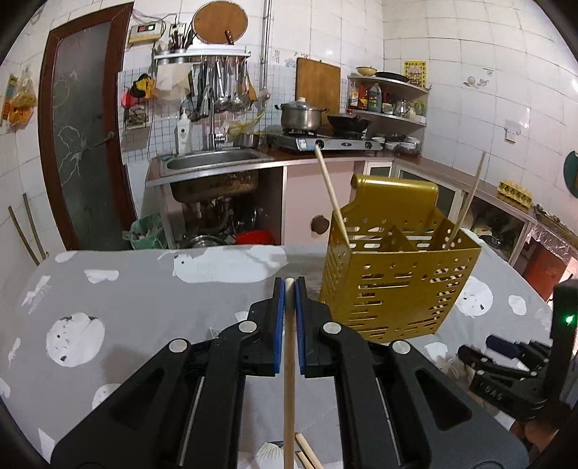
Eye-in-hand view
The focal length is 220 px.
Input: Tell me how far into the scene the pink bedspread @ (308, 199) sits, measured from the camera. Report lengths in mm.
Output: I can't tell, because I don't see any pink bedspread.
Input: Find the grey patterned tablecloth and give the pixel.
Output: (144, 299)
